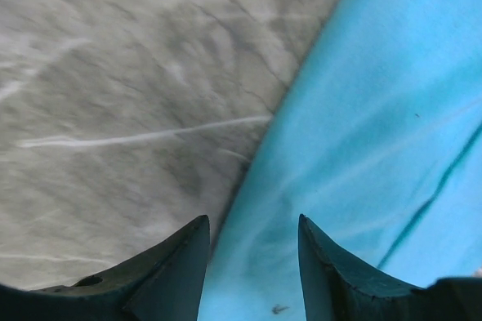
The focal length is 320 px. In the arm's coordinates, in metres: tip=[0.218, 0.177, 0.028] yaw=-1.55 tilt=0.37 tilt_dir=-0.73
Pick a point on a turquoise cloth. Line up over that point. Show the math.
Turquoise cloth: pixel (390, 144)
Where the gripper would land: (244, 201)
Gap right in the image ≈ 0.079 m
Gap up in the image ≈ 0.020 m
Image right, in the arm's axes = (cos(yaw), sin(yaw)) = (cos(-1.55), sin(-1.55)) = (0.021, -1.000)
Image up, in the arm's axes = (-sin(yaw), cos(yaw)) = (1.000, 0.021)
Move = gap right × image right + gap up × image up = 0.079 × (0.021, -1.000) + 0.020 × (1.000, 0.021) = (0.022, -0.079) m
New position = tip + move = (0.218, 0.177) + (0.022, -0.079) = (0.240, 0.098) m
Distance to move = √(0.022² + (-0.079)²) = 0.082 m
Lined up before the move (within 0.02 m)? 0.082 ≥ 0.02, so no
